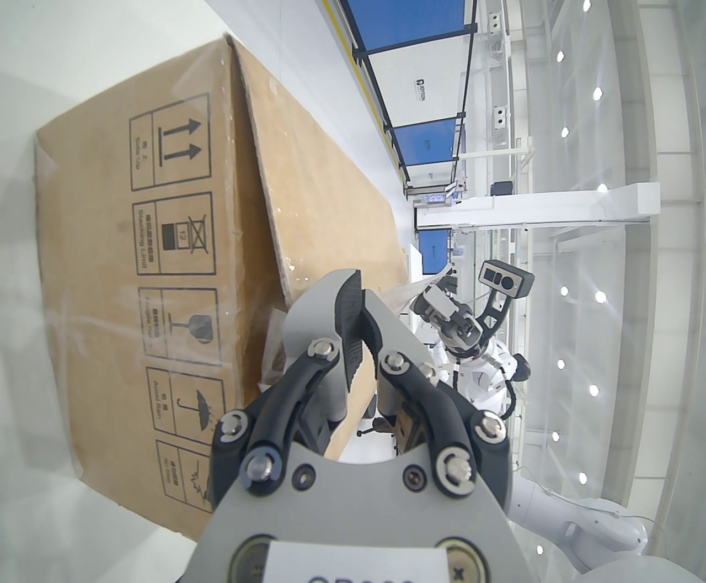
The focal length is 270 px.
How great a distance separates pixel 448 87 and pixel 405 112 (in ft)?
2.07

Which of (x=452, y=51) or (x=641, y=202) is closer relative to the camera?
(x=452, y=51)

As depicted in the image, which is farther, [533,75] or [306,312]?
[533,75]

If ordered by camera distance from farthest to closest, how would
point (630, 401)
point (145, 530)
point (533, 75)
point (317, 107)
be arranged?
1. point (533, 75)
2. point (630, 401)
3. point (317, 107)
4. point (145, 530)

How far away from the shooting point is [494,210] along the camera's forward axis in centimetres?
539.8

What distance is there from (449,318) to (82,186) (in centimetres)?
34.5

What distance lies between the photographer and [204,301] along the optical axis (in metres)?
0.11

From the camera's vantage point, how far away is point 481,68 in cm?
467.1

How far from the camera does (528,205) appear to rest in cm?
490.7

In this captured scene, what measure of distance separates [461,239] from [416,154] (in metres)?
2.87

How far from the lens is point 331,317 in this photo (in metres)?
0.09

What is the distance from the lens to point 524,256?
19.751 feet

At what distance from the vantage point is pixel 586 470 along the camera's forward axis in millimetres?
4566

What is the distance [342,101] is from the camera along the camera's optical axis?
229.1 centimetres

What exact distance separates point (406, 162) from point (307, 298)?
5.20m

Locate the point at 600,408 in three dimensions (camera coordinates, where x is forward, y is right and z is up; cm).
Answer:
(440.9, 429.7, -207.4)

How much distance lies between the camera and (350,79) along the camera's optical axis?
2418 mm

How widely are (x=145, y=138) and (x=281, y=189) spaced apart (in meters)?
0.06

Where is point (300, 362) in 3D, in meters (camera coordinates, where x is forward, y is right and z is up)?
(0.085, -0.019, -0.023)

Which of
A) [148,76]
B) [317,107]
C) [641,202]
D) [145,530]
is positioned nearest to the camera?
[148,76]

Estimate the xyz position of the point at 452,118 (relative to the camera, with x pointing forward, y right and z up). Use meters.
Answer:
(3.447, 1.237, 2.334)

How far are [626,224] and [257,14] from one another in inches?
210.45

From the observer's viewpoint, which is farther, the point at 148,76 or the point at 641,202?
the point at 641,202
